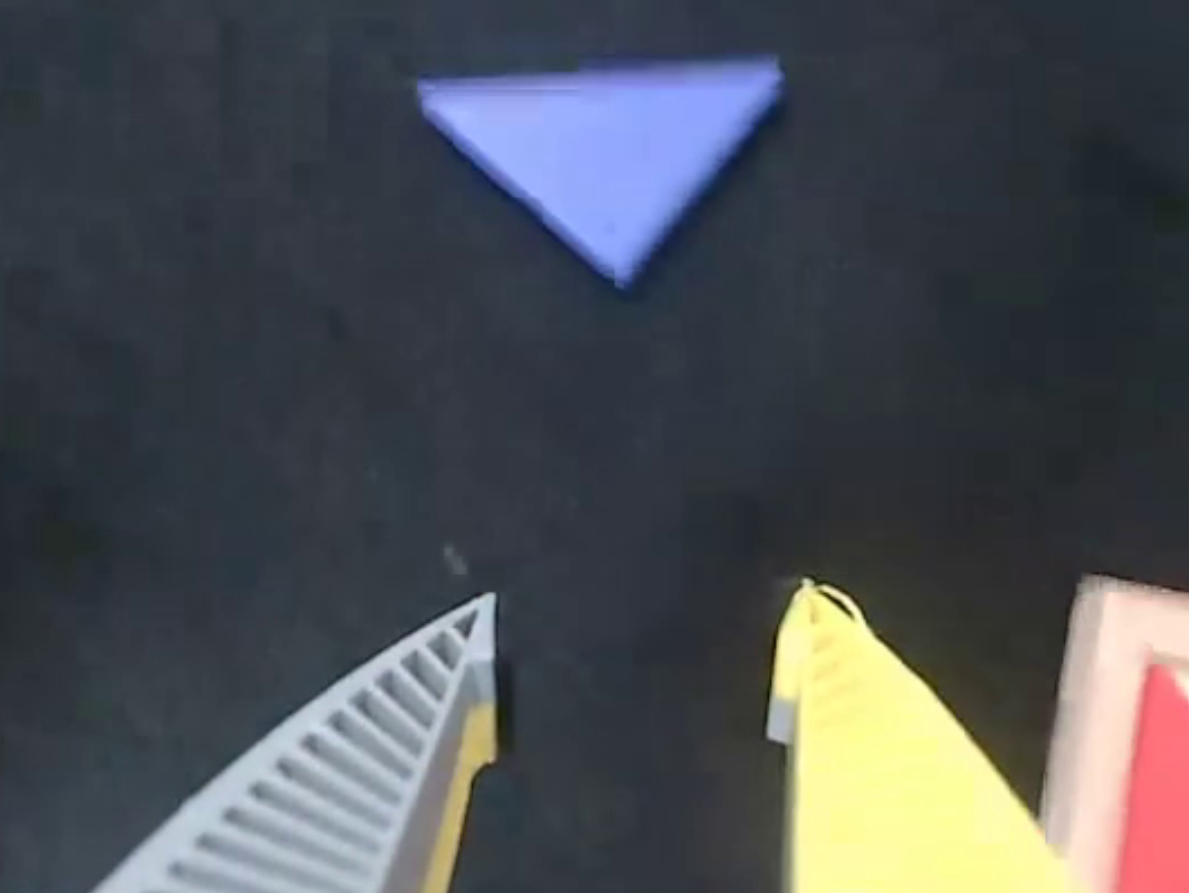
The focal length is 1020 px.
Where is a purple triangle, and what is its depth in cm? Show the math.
Location: (606, 144)
Edges: (598, 69), (613, 282)
Span in the image = √((613 − 598)² + (282 − 69)²) = 214 px
True span ≈ 4.0 cm
Distance = focal length × true span / span in the image = 1020 × 4.0 / 214 = 19.1 cm
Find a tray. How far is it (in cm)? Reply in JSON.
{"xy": [1084, 665], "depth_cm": 18.5}
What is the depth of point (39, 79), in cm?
18.9
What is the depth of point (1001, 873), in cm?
8.4
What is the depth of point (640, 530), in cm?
18.7
